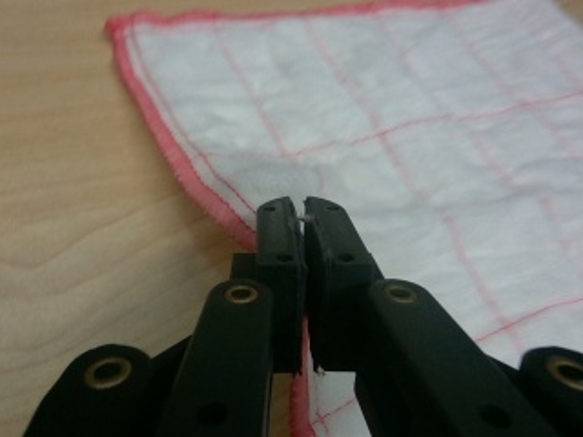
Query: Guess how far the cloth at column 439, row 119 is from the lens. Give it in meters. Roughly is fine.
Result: Its depth is about 0.19 meters.
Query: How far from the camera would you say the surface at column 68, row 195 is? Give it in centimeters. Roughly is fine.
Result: Depth: 13 centimeters.
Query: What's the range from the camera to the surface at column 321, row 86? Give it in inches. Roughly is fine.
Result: That's 7 inches.
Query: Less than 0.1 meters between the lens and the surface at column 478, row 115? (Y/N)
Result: N
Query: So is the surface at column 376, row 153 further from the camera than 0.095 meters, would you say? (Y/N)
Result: Y
